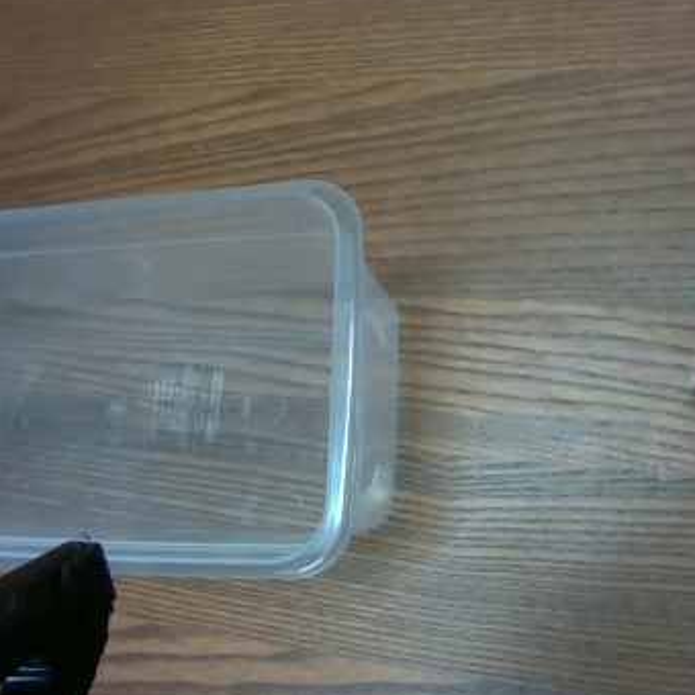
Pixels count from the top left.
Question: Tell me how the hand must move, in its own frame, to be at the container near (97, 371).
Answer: 17.1 cm to the left; 9.2 cm down; 24.0 cm forward

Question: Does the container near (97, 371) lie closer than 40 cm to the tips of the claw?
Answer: yes

